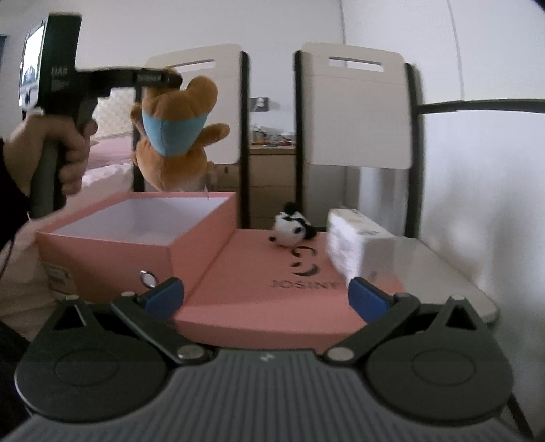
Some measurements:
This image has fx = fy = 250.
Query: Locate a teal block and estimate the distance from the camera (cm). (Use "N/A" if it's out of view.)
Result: N/A
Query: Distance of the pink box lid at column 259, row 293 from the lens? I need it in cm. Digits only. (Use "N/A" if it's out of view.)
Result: 33.8
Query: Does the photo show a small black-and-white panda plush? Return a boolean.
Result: True
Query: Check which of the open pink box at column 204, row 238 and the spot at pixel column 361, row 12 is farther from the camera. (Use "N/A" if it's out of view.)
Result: spot at pixel column 361, row 12
